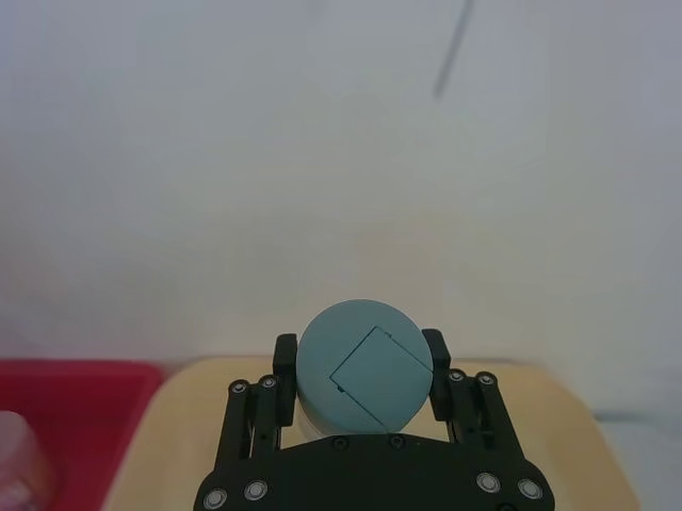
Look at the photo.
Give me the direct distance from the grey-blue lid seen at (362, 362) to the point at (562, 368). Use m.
0.316 meters

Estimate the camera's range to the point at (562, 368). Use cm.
38.4 centimeters

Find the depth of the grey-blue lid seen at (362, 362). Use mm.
144 millimeters

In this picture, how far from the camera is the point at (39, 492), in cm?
32.0 centimeters

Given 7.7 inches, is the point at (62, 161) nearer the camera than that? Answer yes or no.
No

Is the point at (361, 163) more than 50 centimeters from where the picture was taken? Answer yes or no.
No

